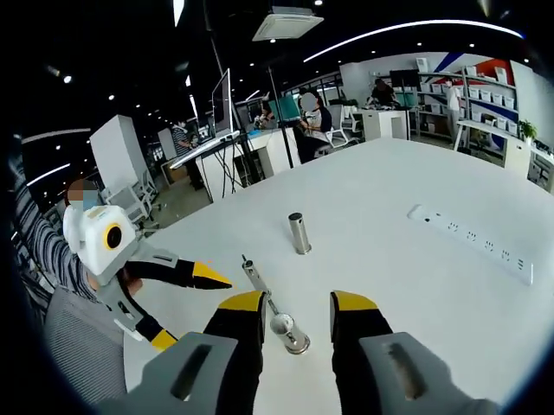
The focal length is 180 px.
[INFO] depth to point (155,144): 3.69 m
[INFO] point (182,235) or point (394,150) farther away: point (394,150)
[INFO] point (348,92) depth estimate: 4.81 m
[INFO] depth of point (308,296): 0.21 m
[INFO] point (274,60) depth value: 1.41 m
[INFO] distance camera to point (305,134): 2.28 m
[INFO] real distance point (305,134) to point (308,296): 2.37 m
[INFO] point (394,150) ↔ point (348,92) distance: 5.74 m
